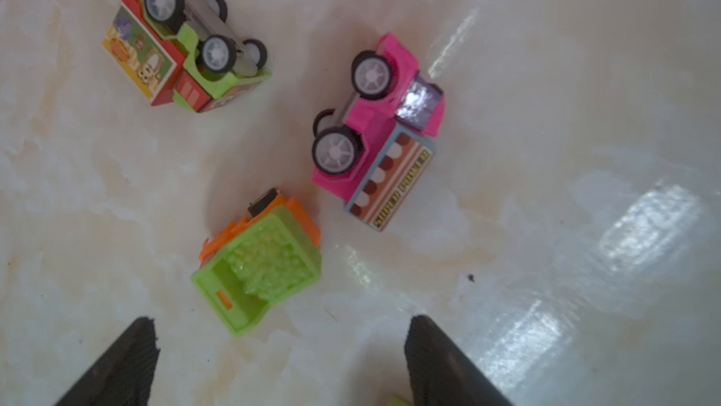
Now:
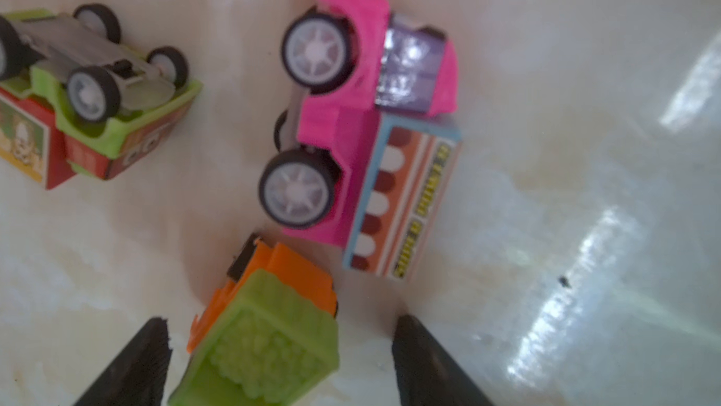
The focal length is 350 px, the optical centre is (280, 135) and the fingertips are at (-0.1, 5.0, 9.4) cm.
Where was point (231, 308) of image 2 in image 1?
[259, 221]
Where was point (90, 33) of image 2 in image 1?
[213, 13]
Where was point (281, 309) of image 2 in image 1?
[294, 232]
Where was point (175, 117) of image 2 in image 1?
[249, 88]
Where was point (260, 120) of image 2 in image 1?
[304, 111]
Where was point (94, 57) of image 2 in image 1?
[219, 30]
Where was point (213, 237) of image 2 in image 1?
[239, 184]
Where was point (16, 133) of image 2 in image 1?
[147, 60]
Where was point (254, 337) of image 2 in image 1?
[269, 247]
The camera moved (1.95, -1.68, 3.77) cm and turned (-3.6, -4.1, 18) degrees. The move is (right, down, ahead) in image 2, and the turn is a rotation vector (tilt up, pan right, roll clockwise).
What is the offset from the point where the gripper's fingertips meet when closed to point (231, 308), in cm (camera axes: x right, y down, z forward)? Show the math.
Match in image 1: (259, 221)
Lens distortion: small
With the camera's turn undone = (259, 221) rotated by (3.6, 4.1, -18) degrees = (308, 197)
Shift in y = 197 - 308 = -111 px
Pixels from centre = 197 - 135 = 62 px
Depth = (focal length · move down - pixels from centre · move ahead) / shift = (350 · (-1.68) - 62 · 3.77) / (-111) = (-588 - 233.74) / (-111) = -821.74 / (-111) = 7.4 cm
Right of the camera ≈ -1.1 cm
Down from the camera ≈ 3.4 cm
From the fingertips = (right, down, depth) - fingertips = (-1.1, 3.4, 7.4) - (-0.1, 5.0, 9.4) = (-1.0, -1.6, -2.0) cm
If I closed now, would that point be between the fingertips? no
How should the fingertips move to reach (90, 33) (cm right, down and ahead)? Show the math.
Match in image 1: (213, 13)
Lens distortion: small
With the camera's turn undone = (213, 13) rotated by (3.6, 4.1, -18) degrees = (199, 13)
Shift in x = 199 - 90 = 109 px
Pixels from centre = 199 - 280 = -81 px
Depth = (focal length · move right - pixels from centre · move ahead) / shift = (350 · 1.95 - (-81) · 3.77) / 109 = (682.5 - (-305.37)) / 109 = 987.87 / 109 = 9.1 cm
Right of the camera = (x - centre x) · depth / focal length = (90 - 280) · 9.1 / 350 = -4.9 cm
Down from the camera = (y - centre y) · depth / focal length = (33 - 135) · 9.1 / 350 = -2.7 cm
From the fingertips = (right, down, depth) - fingertips = (-4.9, -2.7, 9.1) - (-0.1, 5.0, 9.4) = (-4.8, -7.7, -0.3) cm
If I closed now, would that point be between the fingertips? no
